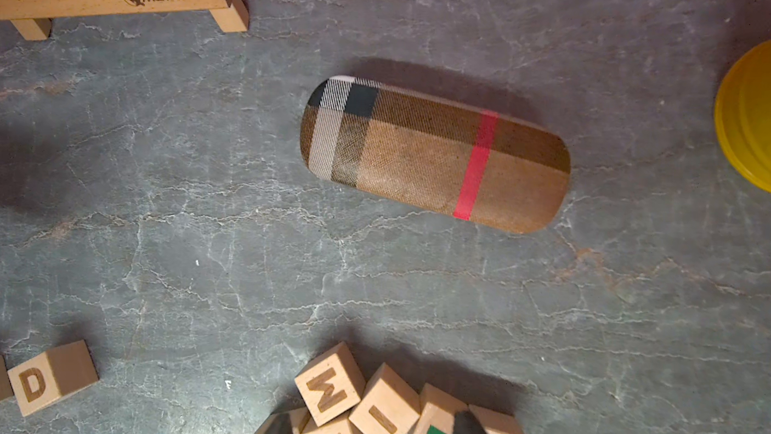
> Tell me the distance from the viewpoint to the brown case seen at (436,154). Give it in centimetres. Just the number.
21.0
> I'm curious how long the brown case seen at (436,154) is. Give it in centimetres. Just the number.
15.8
